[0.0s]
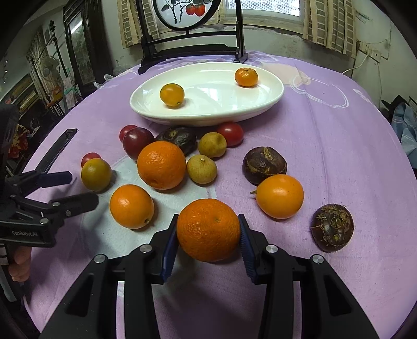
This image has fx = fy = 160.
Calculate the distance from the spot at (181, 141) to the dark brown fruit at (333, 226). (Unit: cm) 16.1cm
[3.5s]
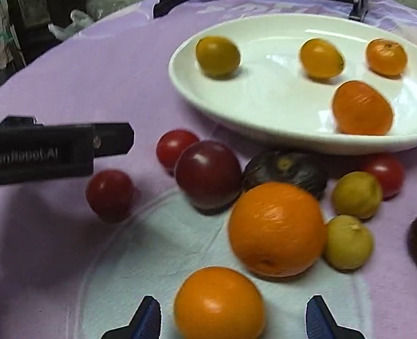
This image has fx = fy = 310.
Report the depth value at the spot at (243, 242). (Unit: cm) 13.0cm
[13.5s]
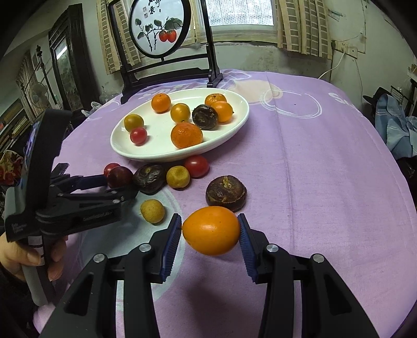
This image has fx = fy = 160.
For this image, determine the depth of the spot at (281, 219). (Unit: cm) 14.8cm
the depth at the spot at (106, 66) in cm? 85.9cm
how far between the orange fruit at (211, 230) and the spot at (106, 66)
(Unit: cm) 145.8cm
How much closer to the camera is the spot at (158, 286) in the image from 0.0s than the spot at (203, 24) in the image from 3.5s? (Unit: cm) 31.3cm
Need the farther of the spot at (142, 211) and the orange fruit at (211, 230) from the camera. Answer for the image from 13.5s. the spot at (142, 211)
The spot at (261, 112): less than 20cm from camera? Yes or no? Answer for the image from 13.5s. no
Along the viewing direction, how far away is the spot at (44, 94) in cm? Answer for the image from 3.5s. 35.0cm
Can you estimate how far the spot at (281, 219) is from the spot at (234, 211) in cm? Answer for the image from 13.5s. 4.9cm
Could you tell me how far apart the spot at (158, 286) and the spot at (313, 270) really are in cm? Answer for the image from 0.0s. 10.7cm
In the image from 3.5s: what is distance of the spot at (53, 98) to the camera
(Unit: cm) 33.5cm
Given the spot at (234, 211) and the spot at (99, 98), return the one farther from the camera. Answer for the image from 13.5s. the spot at (99, 98)
